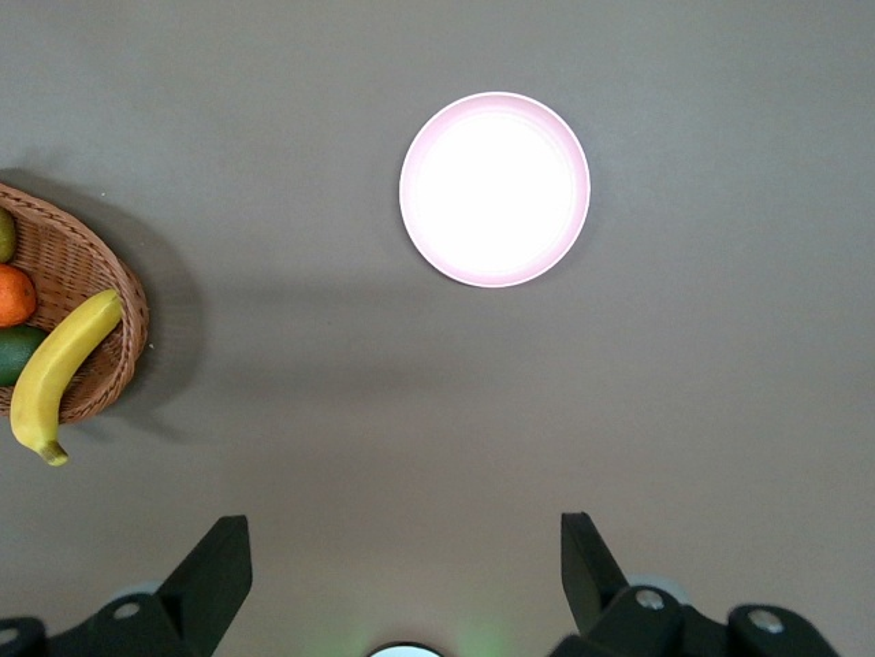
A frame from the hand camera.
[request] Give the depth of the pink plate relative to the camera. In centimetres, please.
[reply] About 55.5 cm
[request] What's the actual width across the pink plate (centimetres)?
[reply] About 19.5 cm
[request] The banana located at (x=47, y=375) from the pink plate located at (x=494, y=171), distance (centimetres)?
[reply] About 51.9 cm
